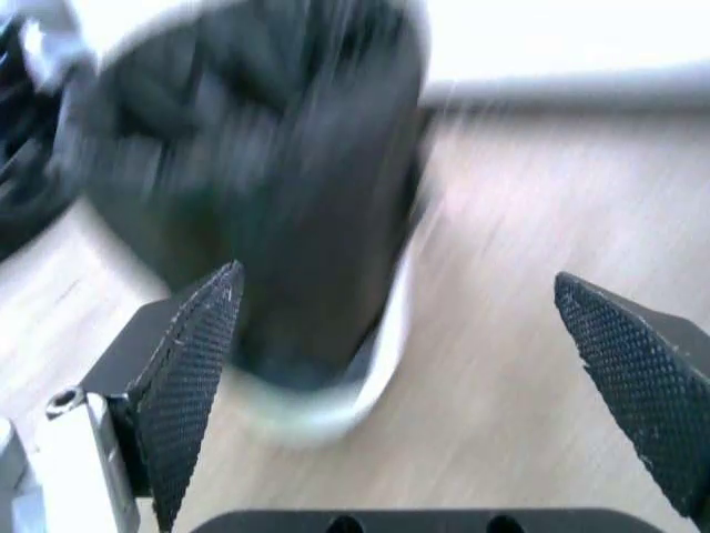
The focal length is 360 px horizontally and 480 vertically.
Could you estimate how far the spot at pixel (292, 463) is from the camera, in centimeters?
Close to 38.3 cm.
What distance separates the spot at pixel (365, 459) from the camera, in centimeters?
Roughly 37.6 cm from the viewpoint.
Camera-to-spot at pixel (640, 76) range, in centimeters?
About 55.6 cm.
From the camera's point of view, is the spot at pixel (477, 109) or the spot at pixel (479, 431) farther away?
Farther: the spot at pixel (477, 109)
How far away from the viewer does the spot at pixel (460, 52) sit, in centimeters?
The spot at pixel (460, 52) sits about 60.7 cm away.
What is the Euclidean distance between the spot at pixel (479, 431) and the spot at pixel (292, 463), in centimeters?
They're about 20.0 cm apart.
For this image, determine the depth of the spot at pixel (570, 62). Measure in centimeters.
It's roughly 57.1 cm from the lens.
